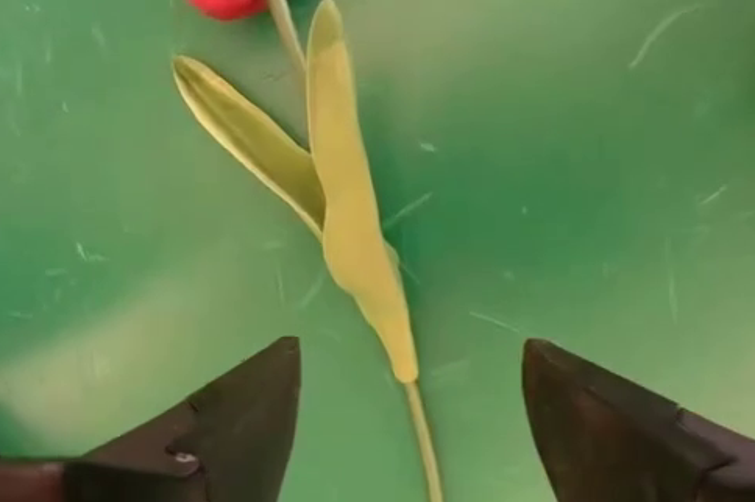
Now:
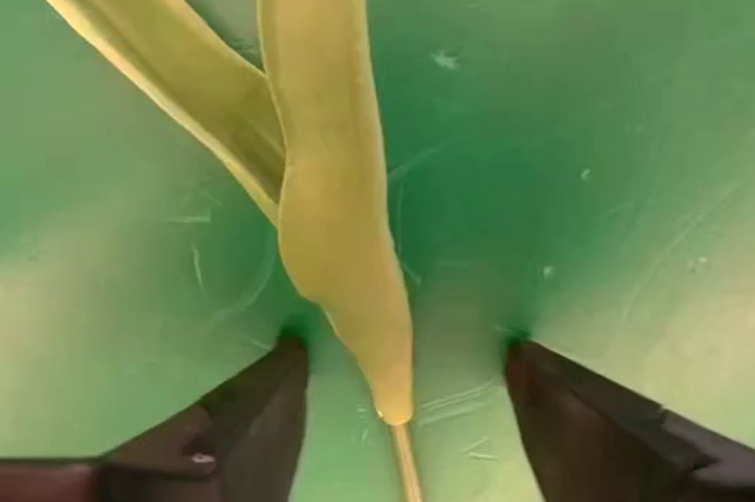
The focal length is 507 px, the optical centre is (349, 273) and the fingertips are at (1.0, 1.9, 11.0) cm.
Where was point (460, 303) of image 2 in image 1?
[452, 296]
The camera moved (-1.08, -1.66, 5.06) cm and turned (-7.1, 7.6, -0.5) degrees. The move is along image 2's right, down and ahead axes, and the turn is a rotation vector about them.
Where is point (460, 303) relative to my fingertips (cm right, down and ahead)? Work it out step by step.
Match in image 1: (452, 296)
Lens distortion: small
Corrected for the turn = (452, 296) rotated by (7.1, -7.6, 0.5) degrees = (384, 234)
Disparity in x = 384 - 460 = -76 px
Pixels from centre = 384 - 349 = 35 px
Depth = (focal length * move right - pixels from centre * move ahead) / disparity = (507 * (-1.08) - 35 * 5.06) / (-76) = (-547.56 - 177.1) / (-76) = -724.66 / (-76) = 9.5 cm
Right of the camera = (x - centre x) * depth / focal length = (460 - 349) * 9.5 / 507 = 2.1 cm
Down from the camera = (y - centre y) * depth / focal length = (303 - 273) * 9.5 / 507 = 0.6 cm
From the fingertips = (right, down, depth) - fingertips = (2.1, 0.6, 9.5) - (1.0, 1.9, 11.0) = (1.1, -1.3, -1.5) cm
Would the fingertips close on that exact spot? maybe
